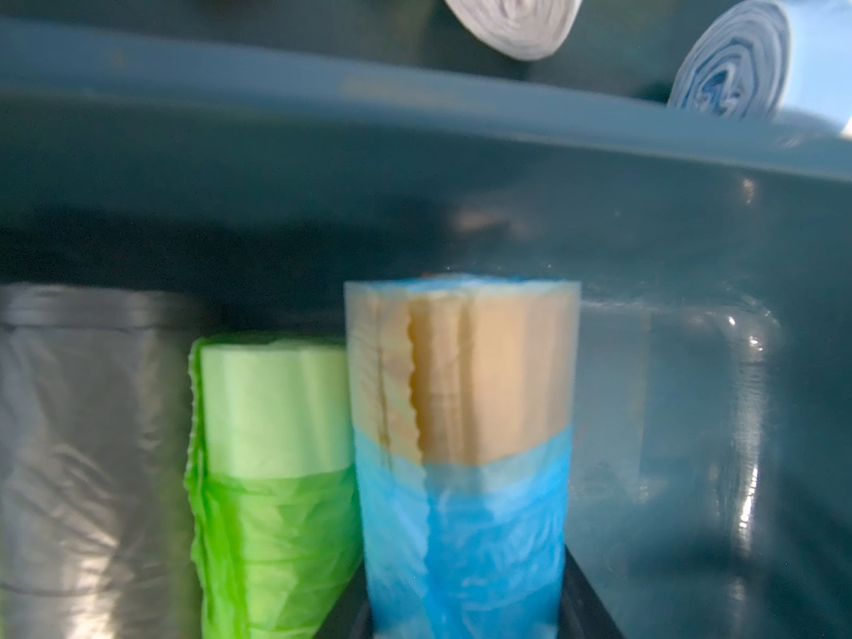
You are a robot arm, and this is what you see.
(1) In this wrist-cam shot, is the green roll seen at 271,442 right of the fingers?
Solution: no
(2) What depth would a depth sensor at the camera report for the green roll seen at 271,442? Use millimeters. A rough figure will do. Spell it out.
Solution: seventy-three millimetres
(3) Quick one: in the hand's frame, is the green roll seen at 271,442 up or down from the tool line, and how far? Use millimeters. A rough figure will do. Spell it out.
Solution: thirty-eight millimetres up
